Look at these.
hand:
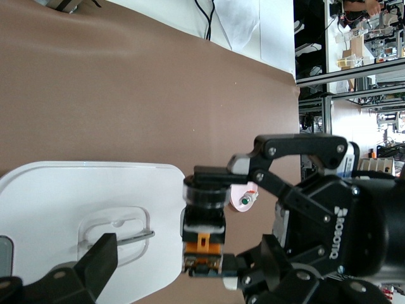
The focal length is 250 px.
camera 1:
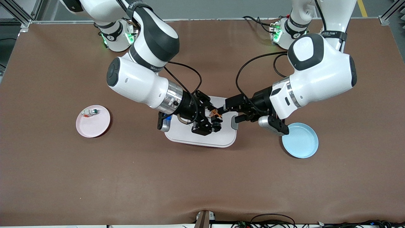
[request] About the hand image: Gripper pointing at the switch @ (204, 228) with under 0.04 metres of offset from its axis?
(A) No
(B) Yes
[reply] (B)
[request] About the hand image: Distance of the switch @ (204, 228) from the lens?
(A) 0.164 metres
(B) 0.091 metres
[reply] (A)
